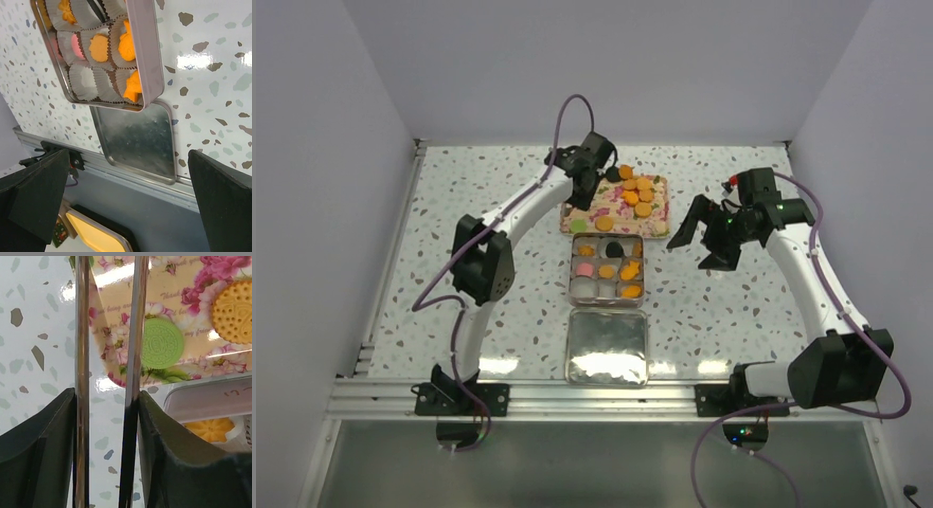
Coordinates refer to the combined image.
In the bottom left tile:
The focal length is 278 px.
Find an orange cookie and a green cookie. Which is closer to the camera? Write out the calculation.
Orange cookie: at (245, 311), depth ≈ 20.2 cm
Green cookie: at (162, 343), depth ≈ 23.1 cm
Compare the depths: 20.2 < 23.1
Closer to the camera: orange cookie
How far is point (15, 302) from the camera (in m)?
0.267
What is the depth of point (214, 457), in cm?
6.4
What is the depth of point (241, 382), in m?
0.210
